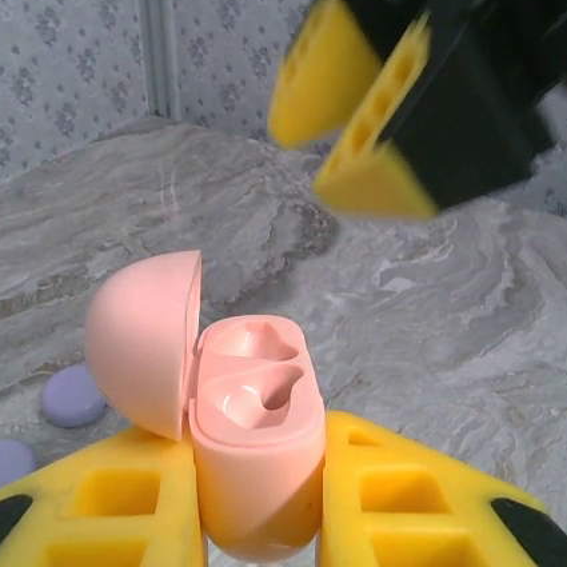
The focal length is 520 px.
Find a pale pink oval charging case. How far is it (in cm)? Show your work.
Pixel: (240, 380)
Edges: (171, 438), (305, 339)
Apparent size = sqrt((305 - 171)^2 + (438 - 339)^2) = 167 px
True size ≈ 2.7 cm
Depth = focal length * true size / apparent size = 520 * 2.7 / 167 = 8.4 cm
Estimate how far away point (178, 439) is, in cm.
7.4
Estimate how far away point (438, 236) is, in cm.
58.0
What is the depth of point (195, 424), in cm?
7.2
